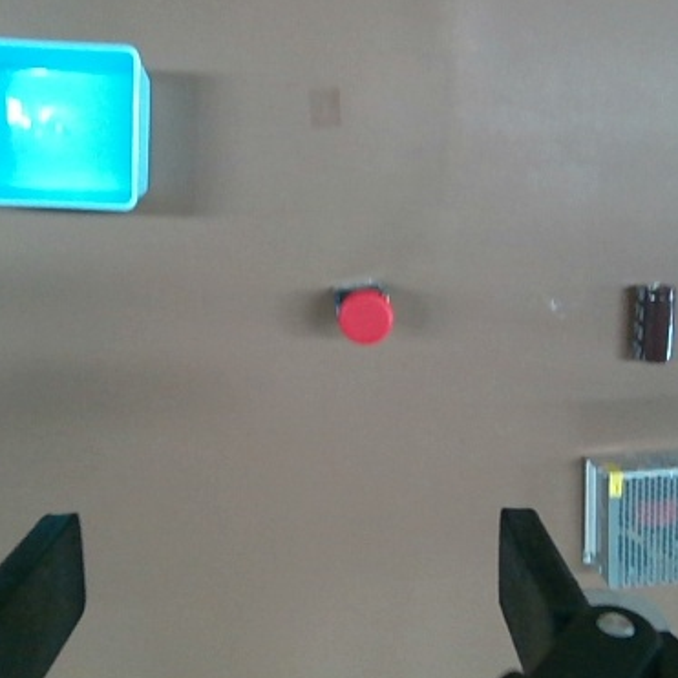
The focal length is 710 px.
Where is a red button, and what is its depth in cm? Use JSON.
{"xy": [364, 311], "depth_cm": 49.5}
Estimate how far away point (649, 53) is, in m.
0.564
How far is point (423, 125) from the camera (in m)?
0.559
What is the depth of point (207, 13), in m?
0.538
